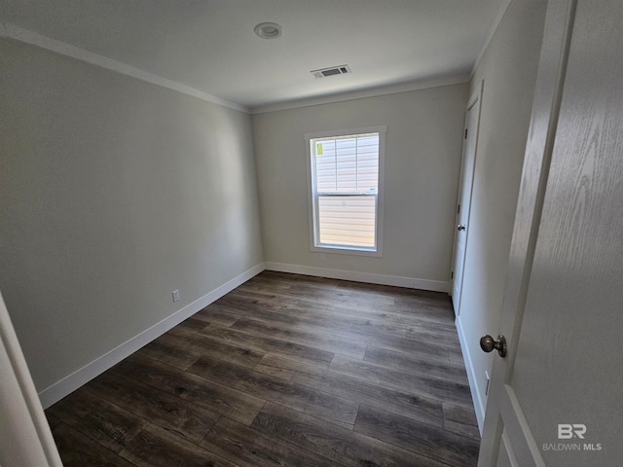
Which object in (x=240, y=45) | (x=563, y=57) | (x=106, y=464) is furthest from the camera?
(x=240, y=45)

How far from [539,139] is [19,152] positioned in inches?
101

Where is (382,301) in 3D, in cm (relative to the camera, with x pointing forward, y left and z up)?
(294, -84, -80)

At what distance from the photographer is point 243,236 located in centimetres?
359

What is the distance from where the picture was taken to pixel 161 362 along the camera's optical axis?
210 cm

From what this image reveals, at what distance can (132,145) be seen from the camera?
2.13 metres

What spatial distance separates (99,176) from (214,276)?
1.60 metres

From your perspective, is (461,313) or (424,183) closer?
(461,313)

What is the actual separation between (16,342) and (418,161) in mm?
3170

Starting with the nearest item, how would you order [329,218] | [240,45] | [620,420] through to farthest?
[620,420] → [240,45] → [329,218]

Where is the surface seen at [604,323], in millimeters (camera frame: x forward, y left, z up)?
(408, -484, -148)

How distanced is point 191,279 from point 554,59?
3071 mm

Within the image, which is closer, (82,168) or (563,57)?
(563,57)

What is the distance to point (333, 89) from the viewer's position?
2852 millimetres

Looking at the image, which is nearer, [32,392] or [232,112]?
[32,392]

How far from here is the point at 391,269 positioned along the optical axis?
328 centimetres

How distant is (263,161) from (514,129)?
3.01 metres

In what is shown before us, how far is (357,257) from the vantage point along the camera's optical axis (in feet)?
11.3

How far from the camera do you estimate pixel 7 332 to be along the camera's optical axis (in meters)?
0.37

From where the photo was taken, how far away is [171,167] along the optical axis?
248 centimetres

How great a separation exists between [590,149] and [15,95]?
261cm

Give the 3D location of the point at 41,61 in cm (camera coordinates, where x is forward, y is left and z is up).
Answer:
(158, 173, 110)

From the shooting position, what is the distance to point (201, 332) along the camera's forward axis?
250 centimetres
